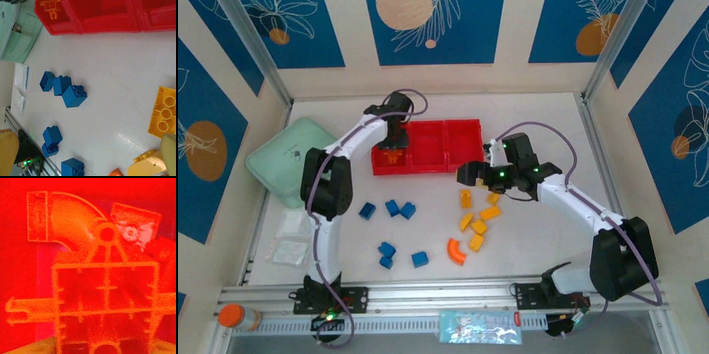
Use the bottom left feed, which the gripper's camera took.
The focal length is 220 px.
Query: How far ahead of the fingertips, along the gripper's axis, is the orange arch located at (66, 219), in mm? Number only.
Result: 59
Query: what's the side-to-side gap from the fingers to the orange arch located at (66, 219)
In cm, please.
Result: left 2.0
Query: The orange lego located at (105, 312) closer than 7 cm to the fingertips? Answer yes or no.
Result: Yes.
